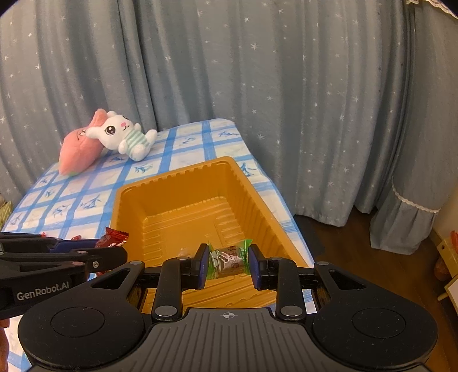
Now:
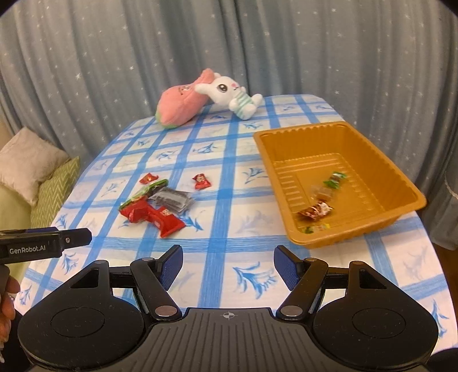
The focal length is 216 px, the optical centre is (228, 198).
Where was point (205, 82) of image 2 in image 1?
[96, 125]
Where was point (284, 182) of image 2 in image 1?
[147, 246]
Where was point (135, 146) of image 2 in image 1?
[43, 198]
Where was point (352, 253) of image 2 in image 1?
hidden
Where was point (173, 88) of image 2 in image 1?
[73, 133]
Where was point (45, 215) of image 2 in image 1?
out of view
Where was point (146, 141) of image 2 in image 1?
[52, 191]
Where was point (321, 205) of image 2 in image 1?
hidden
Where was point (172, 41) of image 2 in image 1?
[81, 76]
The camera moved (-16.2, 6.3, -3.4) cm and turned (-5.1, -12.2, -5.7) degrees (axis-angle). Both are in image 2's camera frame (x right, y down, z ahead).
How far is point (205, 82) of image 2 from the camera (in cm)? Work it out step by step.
In image 1: (96, 125)
Lens distortion: too large to triangulate
Estimated depth ~ 56.5 cm
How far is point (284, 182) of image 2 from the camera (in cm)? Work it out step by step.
In image 1: (147, 246)
Lens distortion: too large to triangulate
Estimated depth ~ 37.9 cm
